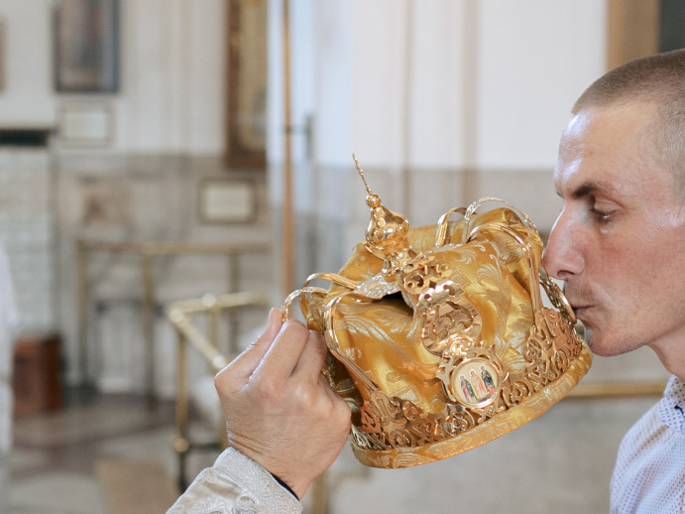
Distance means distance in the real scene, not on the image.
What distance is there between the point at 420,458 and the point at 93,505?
5.21 metres

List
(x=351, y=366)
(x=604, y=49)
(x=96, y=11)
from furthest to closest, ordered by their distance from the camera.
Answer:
(x=96, y=11) → (x=604, y=49) → (x=351, y=366)

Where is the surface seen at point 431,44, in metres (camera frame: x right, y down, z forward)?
(0.28, -0.67, 3.42)

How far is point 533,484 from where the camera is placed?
3558 mm

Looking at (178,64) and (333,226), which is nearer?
(333,226)

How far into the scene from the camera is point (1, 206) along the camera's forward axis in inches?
361

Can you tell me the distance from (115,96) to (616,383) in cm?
678

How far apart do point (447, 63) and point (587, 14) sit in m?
0.47

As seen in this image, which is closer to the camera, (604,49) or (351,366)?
(351,366)

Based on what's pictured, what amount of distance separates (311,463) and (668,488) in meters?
0.55

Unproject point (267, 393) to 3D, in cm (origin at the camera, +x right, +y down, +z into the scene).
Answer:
(-10, 17, 136)

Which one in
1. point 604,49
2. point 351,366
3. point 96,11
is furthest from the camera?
point 96,11

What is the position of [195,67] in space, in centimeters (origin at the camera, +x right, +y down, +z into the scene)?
(-128, -165, 938)

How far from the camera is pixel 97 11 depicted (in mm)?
9246

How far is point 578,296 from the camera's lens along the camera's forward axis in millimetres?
1498

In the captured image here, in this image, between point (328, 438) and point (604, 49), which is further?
point (604, 49)

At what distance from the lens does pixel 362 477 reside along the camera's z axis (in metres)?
3.47

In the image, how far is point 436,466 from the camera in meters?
3.48

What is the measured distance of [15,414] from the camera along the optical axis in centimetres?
858

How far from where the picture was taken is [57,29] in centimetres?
920

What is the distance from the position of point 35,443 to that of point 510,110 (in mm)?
5254

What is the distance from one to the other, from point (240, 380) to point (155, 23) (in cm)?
837

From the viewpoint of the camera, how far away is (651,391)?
3350 millimetres
